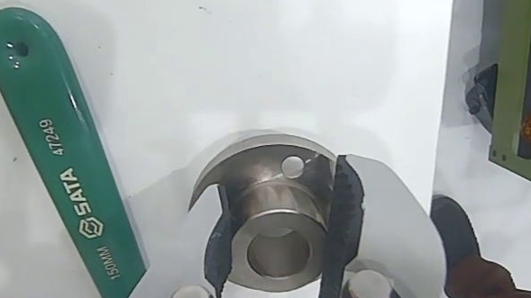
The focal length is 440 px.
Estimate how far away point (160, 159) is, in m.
0.145
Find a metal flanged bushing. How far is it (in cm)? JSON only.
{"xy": [275, 181], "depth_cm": 12.9}
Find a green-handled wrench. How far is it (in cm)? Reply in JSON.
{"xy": [31, 65], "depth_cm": 12.1}
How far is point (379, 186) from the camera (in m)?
0.113
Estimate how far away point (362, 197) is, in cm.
11.1
